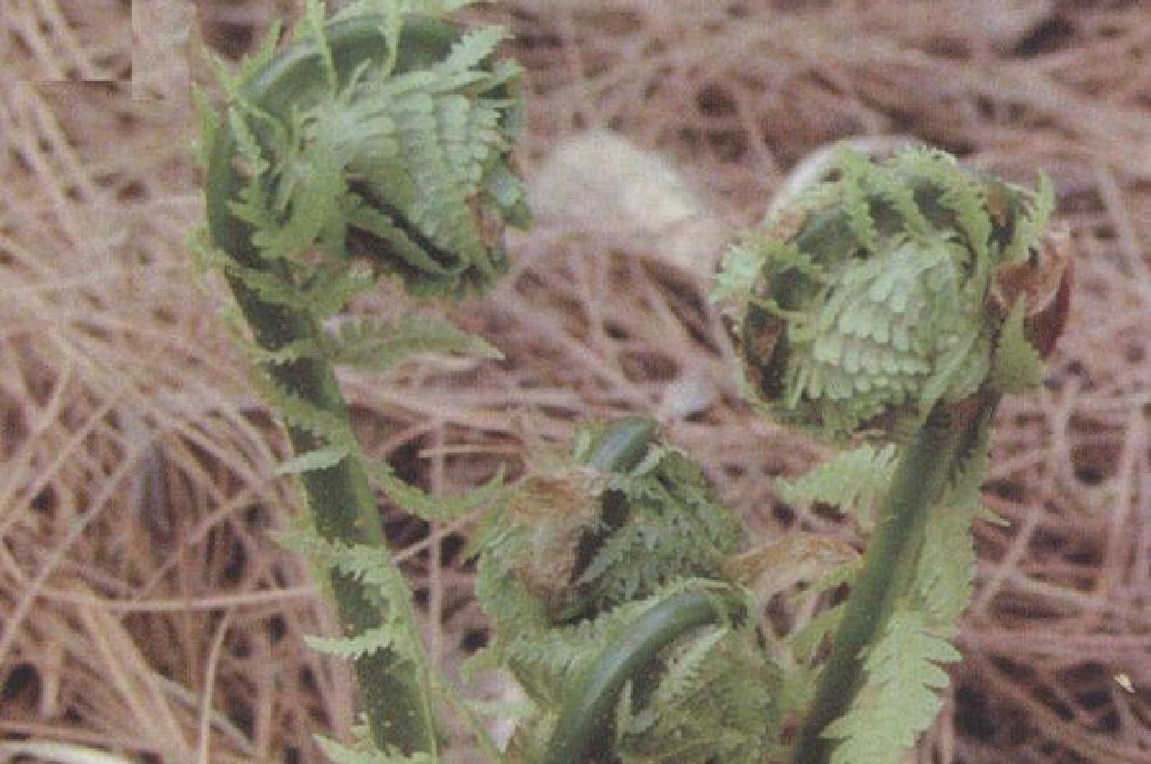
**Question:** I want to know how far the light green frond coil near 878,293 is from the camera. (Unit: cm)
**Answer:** 27.7 cm

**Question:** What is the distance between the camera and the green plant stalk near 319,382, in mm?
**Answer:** 307 mm

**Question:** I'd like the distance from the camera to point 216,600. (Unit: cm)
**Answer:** 45.4 cm

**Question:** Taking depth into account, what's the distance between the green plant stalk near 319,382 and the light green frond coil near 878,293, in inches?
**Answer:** 2.7 in

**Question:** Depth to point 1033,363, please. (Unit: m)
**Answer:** 0.277 m

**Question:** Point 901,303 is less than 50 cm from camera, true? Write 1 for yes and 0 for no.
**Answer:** 1

